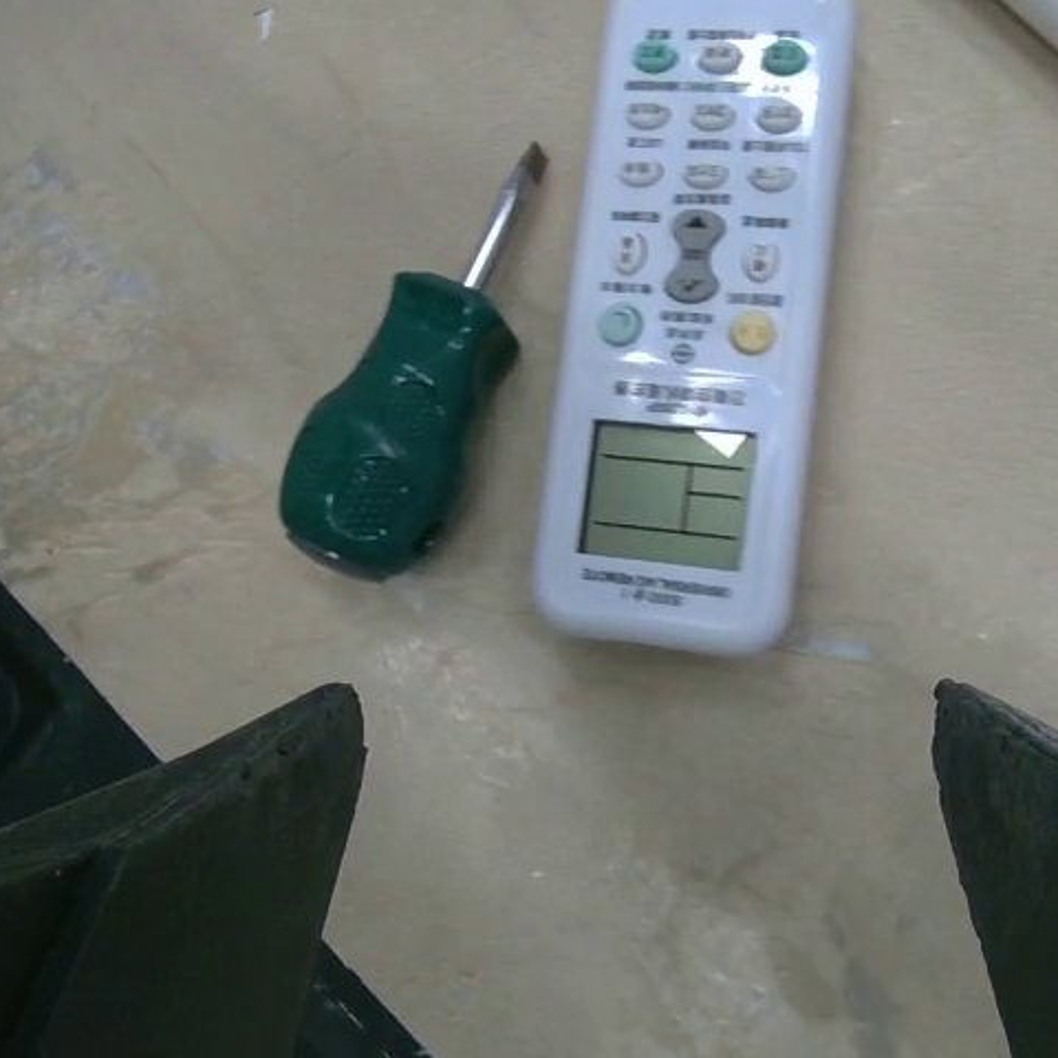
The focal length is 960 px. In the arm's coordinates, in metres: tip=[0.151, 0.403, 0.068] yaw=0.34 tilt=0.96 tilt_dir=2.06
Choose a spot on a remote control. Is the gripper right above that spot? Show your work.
Remote control: pixel (671, 519)
Spot straight below the gripper: (699, 702)
Error right in the image ≈ -0.001 m
Error up in the image ≈ 0.033 m
Image right, in the arm's axes = (cos(yaw), sin(yaw)) = (cos(0.34), sin(0.34)) = (0.943, 0.333)
Image up, in the arm's axes = (-sin(yaw), cos(yaw)) = (-0.333, 0.943)
Move = error right × image right + error up × image up = -0.001 × (0.943, 0.333) + 0.033 × (-0.333, 0.943) = (-0.012, 0.031) m
Goal = tip + move = (0.151, 0.403) + (-0.012, 0.031) = (0.139, 0.434) m
Distance to move = √((-0.012)² + 0.031²) = 0.033 m
Lined up (within 0.02 m)? 0.033 ≥ 0.02, so no
